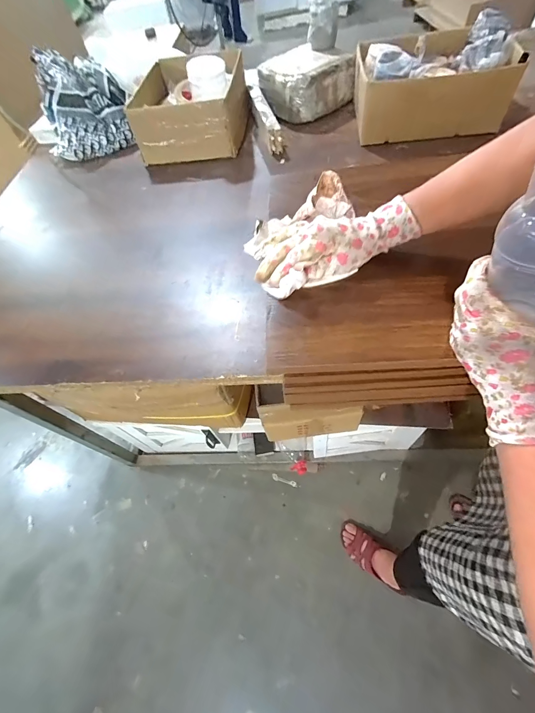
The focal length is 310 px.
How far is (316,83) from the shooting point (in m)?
0.759

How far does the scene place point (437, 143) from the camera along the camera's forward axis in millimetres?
725

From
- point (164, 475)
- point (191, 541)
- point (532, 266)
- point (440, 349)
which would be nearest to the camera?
point (532, 266)

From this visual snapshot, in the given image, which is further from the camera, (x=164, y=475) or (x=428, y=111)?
(x=164, y=475)

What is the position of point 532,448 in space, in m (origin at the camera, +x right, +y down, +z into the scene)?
(0.212, 0.074, 0.250)

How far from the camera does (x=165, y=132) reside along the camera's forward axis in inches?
28.51

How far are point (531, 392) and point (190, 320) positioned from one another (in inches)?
17.93

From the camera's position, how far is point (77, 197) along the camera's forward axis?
0.768 m

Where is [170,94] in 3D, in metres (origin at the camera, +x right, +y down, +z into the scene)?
(-0.250, -0.679, 0.809)

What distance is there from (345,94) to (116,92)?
1.952ft

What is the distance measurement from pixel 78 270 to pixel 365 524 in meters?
1.125

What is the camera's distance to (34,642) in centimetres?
92.8

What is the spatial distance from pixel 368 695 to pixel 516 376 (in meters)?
1.111

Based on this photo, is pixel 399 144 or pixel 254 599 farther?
pixel 254 599

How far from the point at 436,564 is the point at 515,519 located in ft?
1.334

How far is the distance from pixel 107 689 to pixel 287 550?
59.7 centimetres

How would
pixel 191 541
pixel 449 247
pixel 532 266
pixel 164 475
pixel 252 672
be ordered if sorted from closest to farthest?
pixel 532 266 < pixel 449 247 < pixel 252 672 < pixel 191 541 < pixel 164 475

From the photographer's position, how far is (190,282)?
584 millimetres

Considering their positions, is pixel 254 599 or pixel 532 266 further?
pixel 254 599

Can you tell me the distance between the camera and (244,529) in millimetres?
1095

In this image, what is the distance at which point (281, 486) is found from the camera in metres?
1.149

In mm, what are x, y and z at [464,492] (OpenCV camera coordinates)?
(659, 456, 1049)

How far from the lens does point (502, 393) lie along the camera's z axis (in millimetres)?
266
